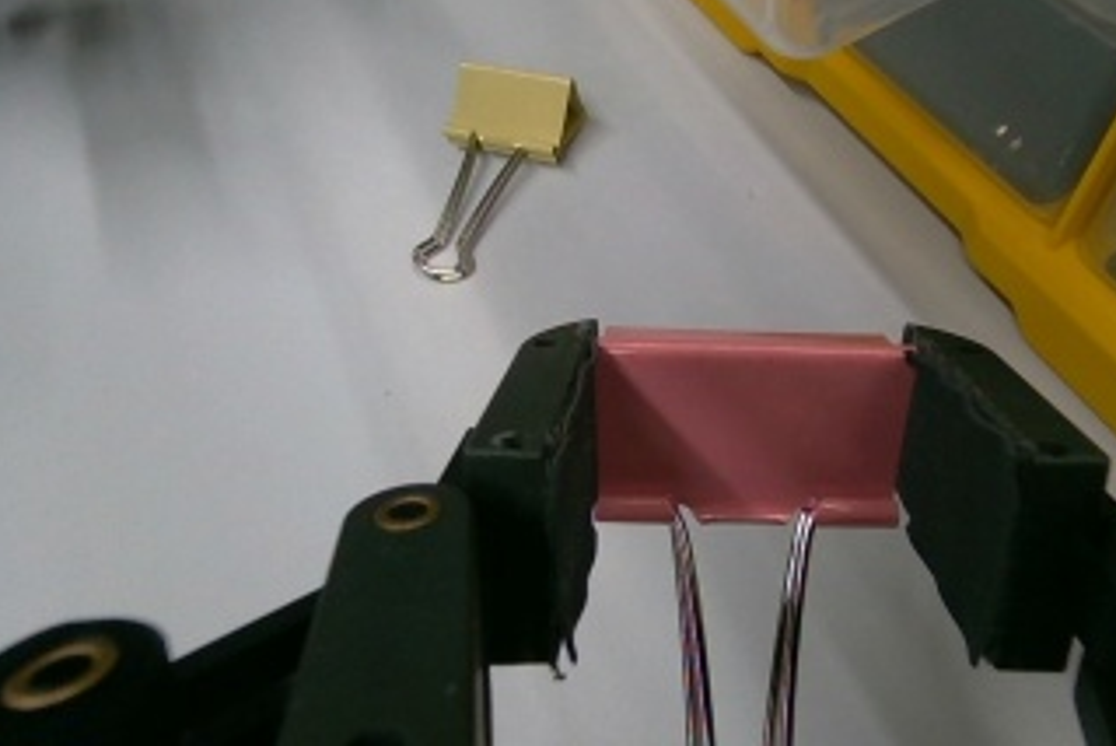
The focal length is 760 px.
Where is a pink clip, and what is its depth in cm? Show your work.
Location: (750, 422)
Endpoints: (751, 518), (754, 333)
Size in the image = sqrt((754 - 751)^2 + (518 - 333)^2) = 185 px
Physical size ≈ 2.2 cm
Depth = focal length * physical size / size in the image = 760 * 2.2 / 185 = 9.0 cm
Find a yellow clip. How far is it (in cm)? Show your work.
Location: (519, 106)
Endpoints: (509, 152), (524, 70)
Size in the image = sqrt((524 - 509)^2 + (152 - 70)^2) = 83 px
Physical size ≈ 2.7 cm
Depth = focal length * physical size / size in the image = 760 * 2.7 / 83 = 24.7 cm
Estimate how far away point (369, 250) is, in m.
0.248
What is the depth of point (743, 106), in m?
0.263
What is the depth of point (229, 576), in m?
0.198
